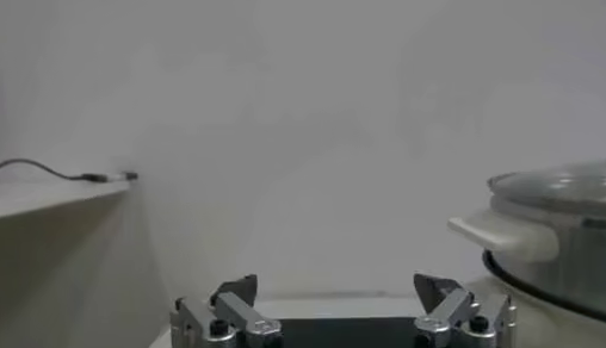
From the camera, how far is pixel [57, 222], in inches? It's roughly 26.3 in from the lens.
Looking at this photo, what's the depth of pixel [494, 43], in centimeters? Maybe 60.5 cm.
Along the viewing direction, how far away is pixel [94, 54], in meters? About 0.649 m from the camera.
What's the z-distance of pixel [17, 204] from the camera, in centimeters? Somewhere near 43.9 cm.
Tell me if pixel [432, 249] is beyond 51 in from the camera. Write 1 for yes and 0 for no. 0
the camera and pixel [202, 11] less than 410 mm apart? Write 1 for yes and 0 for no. 0
